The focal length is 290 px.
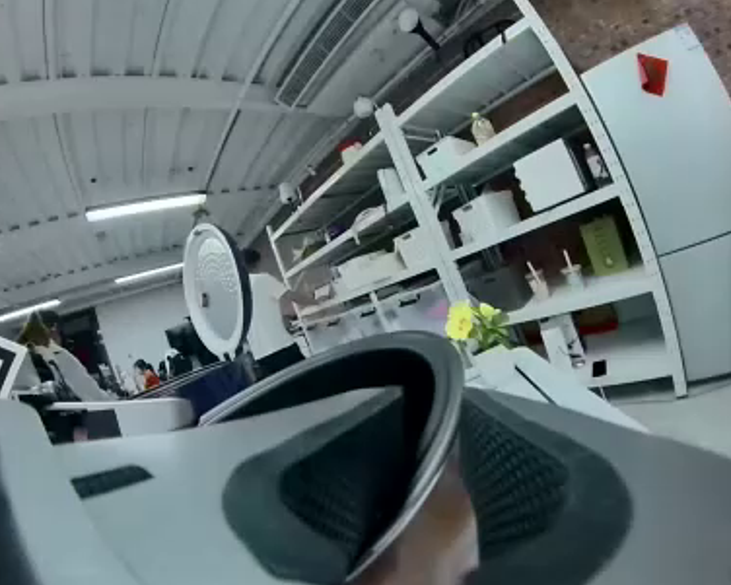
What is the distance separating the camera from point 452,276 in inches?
60.44

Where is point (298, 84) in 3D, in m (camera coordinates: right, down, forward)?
(-0.565, -1.502, 1.878)

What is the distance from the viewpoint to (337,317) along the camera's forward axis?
2351 millimetres

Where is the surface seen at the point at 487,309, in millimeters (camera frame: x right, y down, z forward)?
(200, 33, 464)

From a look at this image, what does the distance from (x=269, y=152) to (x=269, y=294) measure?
1823 millimetres

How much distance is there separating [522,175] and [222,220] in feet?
15.413

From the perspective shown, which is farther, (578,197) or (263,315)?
(263,315)

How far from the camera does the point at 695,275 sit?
68.9 centimetres

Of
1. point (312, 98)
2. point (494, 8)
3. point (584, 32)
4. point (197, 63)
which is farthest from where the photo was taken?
point (312, 98)

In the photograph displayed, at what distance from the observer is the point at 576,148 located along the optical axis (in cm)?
97.3

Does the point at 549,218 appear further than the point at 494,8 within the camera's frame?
No

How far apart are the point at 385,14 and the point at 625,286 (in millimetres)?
2027

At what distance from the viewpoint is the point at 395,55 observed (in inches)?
67.55

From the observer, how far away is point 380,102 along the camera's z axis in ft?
7.122

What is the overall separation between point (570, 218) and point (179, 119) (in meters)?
3.047

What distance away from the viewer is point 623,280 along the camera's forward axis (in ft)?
3.135

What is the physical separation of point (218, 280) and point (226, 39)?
194.8 centimetres

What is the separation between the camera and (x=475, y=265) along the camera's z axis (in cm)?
182.8

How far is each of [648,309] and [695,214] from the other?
0.780 meters

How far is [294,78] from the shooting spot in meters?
1.823

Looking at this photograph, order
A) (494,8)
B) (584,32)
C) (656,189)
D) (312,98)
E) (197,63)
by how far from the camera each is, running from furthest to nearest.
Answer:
(312,98), (197,63), (494,8), (584,32), (656,189)

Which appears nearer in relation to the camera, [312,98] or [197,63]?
[197,63]

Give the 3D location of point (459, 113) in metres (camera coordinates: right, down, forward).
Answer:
(0.557, -1.122, 1.558)
